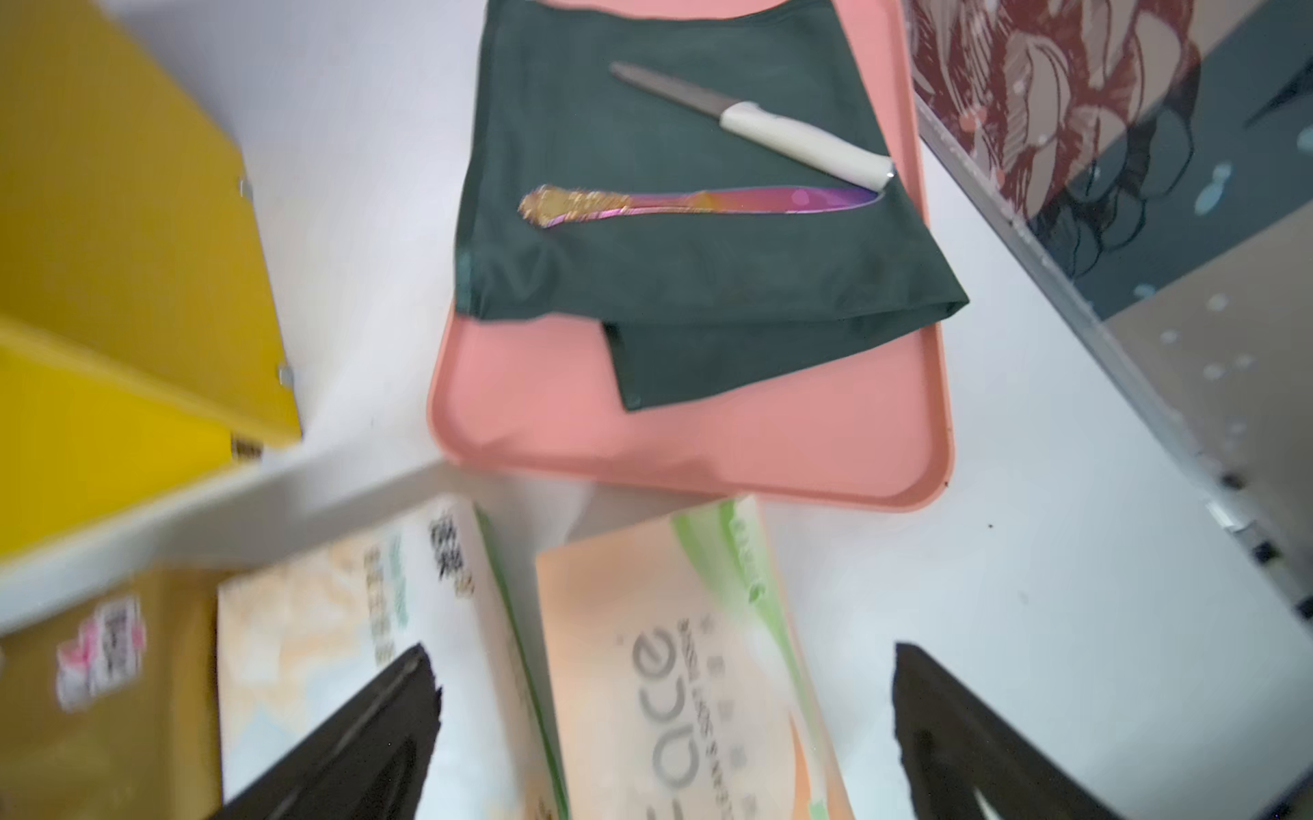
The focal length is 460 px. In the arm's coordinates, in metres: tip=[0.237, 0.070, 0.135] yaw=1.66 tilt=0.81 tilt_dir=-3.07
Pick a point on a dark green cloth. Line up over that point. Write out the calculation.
Dark green cloth: at (675, 248)
Going straight down, the gripper lands at: (655, 634)
Offset right in the image ≈ 0.010 m
Offset up in the image ≈ 0.187 m
Image right, in the arm's axes = (cos(yaw), sin(yaw)) = (cos(1.66), sin(1.66)) = (-0.089, 0.996)
Image up, in the arm's axes = (-sin(yaw), cos(yaw)) = (-0.996, -0.089)
Move = offset right * image right + offset up * image up = 0.010 * (-0.089, 0.996) + 0.187 * (-0.996, -0.089) = (-0.187, -0.007) m
Target = tip + move = (0.237, 0.070) + (-0.187, -0.007) = (0.050, 0.063) m
Length of the move = sqrt((-0.187)^2 + (-0.007)^2) = 0.187 m
Lined up before the move (within 0.02 m)? 0.187 >= 0.02, so no
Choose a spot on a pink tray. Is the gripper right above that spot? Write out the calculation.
Pink tray: at (710, 439)
Going straight down, the gripper lands at: (655, 634)
Offset right in the image ≈ 0.028 m
Offset up in the image ≈ 0.082 m
Image right, in the arm's axes = (cos(yaw), sin(yaw)) = (cos(1.66), sin(1.66)) = (-0.089, 0.996)
Image up, in the arm's axes = (-sin(yaw), cos(yaw)) = (-0.996, -0.089)
Move = offset right * image right + offset up * image up = 0.028 * (-0.089, 0.996) + 0.082 * (-0.996, -0.089) = (-0.084, 0.021) m
Target = tip + move = (0.237, 0.070) + (-0.084, 0.021) = (0.153, 0.091) m
Length of the move = sqrt((-0.084)^2 + 0.021^2) = 0.087 m
Lined up (within 0.02 m)? 0.087 >= 0.02, so no
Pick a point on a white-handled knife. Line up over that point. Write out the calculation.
White-handled knife: at (781, 132)
Going straight down, the gripper lands at: (655, 634)
Offset right in the image ≈ 0.076 m
Offset up in the image ≈ 0.266 m
Image right, in the arm's axes = (cos(yaw), sin(yaw)) = (cos(1.66), sin(1.66)) = (-0.089, 0.996)
Image up, in the arm's axes = (-sin(yaw), cos(yaw)) = (-0.996, -0.089)
Move = offset right * image right + offset up * image up = 0.076 * (-0.089, 0.996) + 0.266 * (-0.996, -0.089) = (-0.272, 0.052) m
Target = tip + move = (0.237, 0.070) + (-0.272, 0.052) = (-0.035, 0.122) m
Length of the move = sqrt((-0.272)^2 + 0.052^2) = 0.277 m
Lined up before the move (within 0.02 m)? 0.277 >= 0.02, so no
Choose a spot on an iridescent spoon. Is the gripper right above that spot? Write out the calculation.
Iridescent spoon: at (710, 202)
Going straight down, the gripper lands at: (655, 634)
Offset right in the image ≈ 0.031 m
Offset up in the image ≈ 0.220 m
Image right, in the arm's axes = (cos(yaw), sin(yaw)) = (cos(1.66), sin(1.66)) = (-0.089, 0.996)
Image up, in the arm's axes = (-sin(yaw), cos(yaw)) = (-0.996, -0.089)
Move = offset right * image right + offset up * image up = 0.031 * (-0.089, 0.996) + 0.220 * (-0.996, -0.089) = (-0.222, 0.011) m
Target = tip + move = (0.237, 0.070) + (-0.222, 0.011) = (0.015, 0.081) m
Length of the move = sqrt((-0.222)^2 + 0.011^2) = 0.222 m
Lined up (within 0.02 m)? 0.222 >= 0.02, so no
